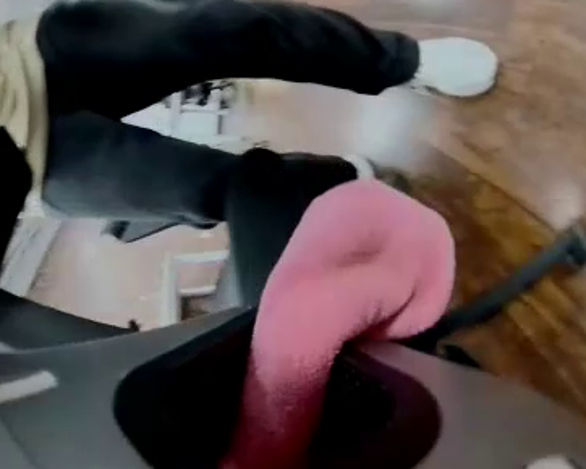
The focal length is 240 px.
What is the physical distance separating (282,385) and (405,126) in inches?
24.64

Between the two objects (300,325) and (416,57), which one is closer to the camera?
(300,325)

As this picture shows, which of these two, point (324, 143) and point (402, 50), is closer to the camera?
point (402, 50)

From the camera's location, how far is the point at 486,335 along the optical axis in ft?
1.33

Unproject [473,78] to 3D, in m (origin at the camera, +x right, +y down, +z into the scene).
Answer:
(0.335, -0.268, 0.330)

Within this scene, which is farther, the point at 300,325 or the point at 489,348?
the point at 489,348

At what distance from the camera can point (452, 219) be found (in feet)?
1.53

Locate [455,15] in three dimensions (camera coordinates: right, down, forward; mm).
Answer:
(360, -447, 337)

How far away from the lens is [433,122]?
18.45 inches

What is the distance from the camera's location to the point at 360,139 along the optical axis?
0.71m

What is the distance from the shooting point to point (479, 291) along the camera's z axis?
41.7 centimetres

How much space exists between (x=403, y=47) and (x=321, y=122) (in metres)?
0.58

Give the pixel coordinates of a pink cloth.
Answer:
(350, 272)

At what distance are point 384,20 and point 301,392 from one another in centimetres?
83.2

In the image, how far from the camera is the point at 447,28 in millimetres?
368

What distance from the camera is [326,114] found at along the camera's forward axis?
2.871ft

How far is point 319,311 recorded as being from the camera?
83 millimetres

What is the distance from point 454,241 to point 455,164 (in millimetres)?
160
